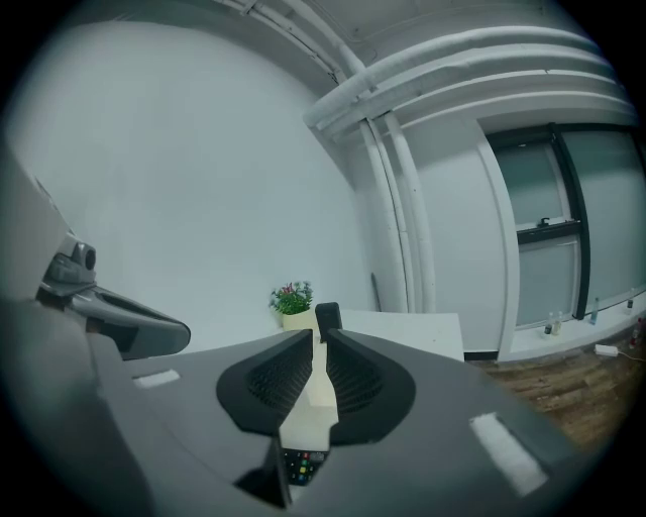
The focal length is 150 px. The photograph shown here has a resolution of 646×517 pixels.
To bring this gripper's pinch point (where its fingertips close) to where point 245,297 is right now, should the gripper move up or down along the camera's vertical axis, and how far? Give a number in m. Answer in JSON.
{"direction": "down", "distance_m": 0.097}

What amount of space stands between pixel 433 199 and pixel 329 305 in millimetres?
1110

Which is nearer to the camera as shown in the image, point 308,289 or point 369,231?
point 308,289

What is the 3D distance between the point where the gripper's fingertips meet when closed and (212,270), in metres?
0.48

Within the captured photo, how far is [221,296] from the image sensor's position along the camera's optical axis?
441 mm

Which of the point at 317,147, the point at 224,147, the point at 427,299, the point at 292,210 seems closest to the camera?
the point at 224,147

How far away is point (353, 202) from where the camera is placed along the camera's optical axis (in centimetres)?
122.9

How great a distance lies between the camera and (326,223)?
911 mm

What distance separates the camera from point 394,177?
34.88 inches

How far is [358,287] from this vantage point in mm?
1112

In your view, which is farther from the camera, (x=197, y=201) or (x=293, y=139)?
(x=293, y=139)

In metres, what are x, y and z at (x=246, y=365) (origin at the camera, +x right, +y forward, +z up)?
(-0.033, 0.054, -0.048)

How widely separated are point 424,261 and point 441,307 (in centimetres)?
44.1

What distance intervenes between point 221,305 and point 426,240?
1065 millimetres

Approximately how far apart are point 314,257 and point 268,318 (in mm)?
375

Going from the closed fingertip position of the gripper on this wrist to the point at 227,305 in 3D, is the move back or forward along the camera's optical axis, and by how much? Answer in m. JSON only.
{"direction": "forward", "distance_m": 0.344}

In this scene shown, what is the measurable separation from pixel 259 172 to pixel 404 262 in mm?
963

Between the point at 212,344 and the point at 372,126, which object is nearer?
the point at 212,344

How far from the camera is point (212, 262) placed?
0.43 m

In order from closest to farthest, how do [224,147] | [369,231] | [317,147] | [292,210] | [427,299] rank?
[224,147], [292,210], [427,299], [317,147], [369,231]

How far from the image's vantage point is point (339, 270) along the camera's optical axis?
0.95m

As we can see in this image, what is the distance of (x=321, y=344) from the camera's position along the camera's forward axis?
0.853ft

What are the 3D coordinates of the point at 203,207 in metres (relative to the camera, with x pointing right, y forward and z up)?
(-0.397, 0.420, 0.161)

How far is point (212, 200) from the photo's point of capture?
1.458 ft

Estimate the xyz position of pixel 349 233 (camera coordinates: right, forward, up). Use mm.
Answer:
(200, 1103, 162)

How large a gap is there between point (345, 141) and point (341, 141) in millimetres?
39

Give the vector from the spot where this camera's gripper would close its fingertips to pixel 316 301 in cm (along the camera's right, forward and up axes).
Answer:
(-2.5, 65.9, -18.2)
